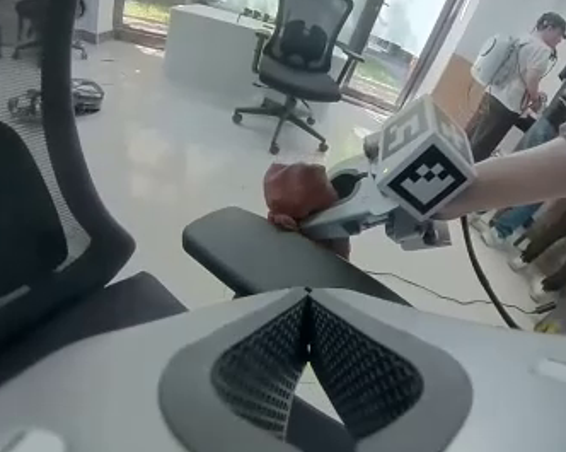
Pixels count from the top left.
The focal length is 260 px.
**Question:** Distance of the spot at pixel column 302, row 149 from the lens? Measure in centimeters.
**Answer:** 162.5 cm

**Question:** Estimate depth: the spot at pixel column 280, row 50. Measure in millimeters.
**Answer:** 1452 mm

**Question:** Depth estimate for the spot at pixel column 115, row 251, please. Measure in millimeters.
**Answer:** 383 mm

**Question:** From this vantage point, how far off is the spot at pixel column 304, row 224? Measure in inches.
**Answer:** 11.3 in

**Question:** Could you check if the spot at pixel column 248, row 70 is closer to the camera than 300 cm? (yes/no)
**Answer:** yes

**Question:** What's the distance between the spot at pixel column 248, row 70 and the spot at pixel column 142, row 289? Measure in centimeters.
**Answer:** 176.0 cm

